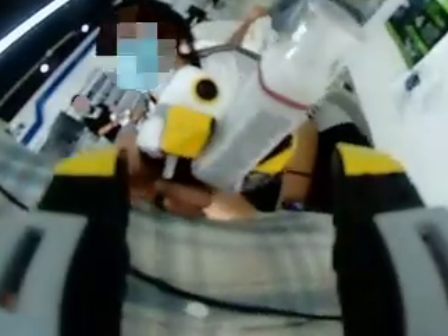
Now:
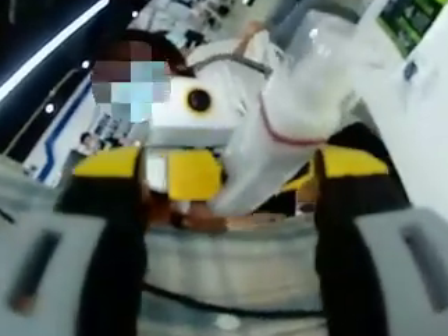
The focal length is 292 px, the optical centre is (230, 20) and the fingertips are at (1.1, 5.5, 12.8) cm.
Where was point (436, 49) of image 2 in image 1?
[443, 62]
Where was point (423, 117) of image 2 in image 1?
[423, 128]
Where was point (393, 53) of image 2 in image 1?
[397, 61]
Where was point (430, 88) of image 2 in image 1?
[432, 101]
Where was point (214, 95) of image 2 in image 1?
[222, 88]
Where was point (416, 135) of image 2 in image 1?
[414, 145]
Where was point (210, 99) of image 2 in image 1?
[218, 91]
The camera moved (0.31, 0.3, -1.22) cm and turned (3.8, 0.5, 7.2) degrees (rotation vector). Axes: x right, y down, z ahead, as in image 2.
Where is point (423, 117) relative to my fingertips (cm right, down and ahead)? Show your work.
Match in image 1: (423, 128)
Lens distortion: too large to triangulate
Depth ≈ 22.7 cm
Right of the camera ≈ 18.8 cm
Down from the camera ≈ 9.4 cm
From the fingertips = (right, down, depth) - fingertips = (18.8, 9.4, 22.7) - (1.1, 5.5, 12.8) = (17.7, 3.9, 9.9) cm
Between the fingers? no
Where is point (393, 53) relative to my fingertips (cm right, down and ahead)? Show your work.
Match in image 1: (397, 61)
Lens distortion: too large to triangulate
Depth ≈ 31.8 cm
Right of the camera ≈ 20.0 cm
Down from the camera ≈ 4.0 cm
From the fingertips = (right, down, depth) - fingertips = (20.0, 4.0, 31.8) - (1.1, 5.5, 12.8) = (18.9, -1.5, 19.0) cm
Between the fingers? no
